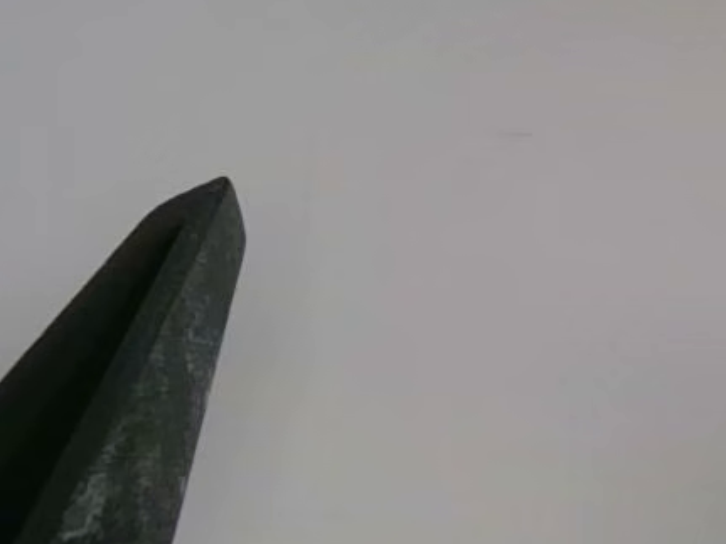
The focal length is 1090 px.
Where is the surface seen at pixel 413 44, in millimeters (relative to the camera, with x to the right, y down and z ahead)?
(19, -81, 388)

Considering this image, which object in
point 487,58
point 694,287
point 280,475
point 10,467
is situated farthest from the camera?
point 487,58

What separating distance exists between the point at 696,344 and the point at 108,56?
21.9cm

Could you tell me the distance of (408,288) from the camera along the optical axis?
35.3 cm

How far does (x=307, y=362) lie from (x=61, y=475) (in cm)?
25.9

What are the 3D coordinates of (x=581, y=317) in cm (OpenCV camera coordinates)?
(7.2, 1.5, 35.1)

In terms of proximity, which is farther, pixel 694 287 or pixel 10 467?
pixel 694 287

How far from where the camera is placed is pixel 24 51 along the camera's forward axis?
1.254ft

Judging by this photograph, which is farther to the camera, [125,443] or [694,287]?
[694,287]

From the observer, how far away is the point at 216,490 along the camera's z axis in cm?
32.9

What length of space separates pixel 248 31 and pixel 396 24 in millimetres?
51

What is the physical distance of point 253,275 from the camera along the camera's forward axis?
0.354 meters

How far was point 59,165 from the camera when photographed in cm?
36.7

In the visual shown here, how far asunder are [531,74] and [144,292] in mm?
299

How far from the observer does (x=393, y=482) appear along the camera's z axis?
33.0 cm

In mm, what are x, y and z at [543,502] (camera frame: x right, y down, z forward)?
(55, 70, 328)

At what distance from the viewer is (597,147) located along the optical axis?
1.228 ft

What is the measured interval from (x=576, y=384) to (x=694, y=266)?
2.38 inches

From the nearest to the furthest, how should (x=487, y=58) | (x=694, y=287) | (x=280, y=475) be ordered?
(x=280, y=475), (x=694, y=287), (x=487, y=58)

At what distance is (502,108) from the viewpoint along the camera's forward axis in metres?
0.379

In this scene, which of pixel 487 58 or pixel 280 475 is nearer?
pixel 280 475

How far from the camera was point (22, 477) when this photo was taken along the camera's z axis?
88 millimetres

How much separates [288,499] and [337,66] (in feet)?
0.490
